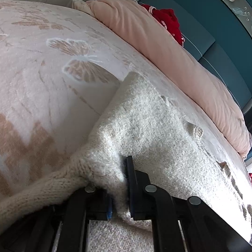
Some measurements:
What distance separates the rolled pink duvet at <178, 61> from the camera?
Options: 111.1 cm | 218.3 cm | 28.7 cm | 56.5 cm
56.5 cm
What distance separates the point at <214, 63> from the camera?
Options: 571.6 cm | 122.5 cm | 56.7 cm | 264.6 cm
122.5 cm
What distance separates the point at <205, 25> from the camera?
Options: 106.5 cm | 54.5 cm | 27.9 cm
106.5 cm
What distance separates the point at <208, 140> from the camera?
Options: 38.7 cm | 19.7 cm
38.7 cm
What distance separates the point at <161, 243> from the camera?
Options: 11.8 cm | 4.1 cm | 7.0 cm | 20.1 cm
4.1 cm
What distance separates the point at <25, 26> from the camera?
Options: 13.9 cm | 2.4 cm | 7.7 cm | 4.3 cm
13.9 cm
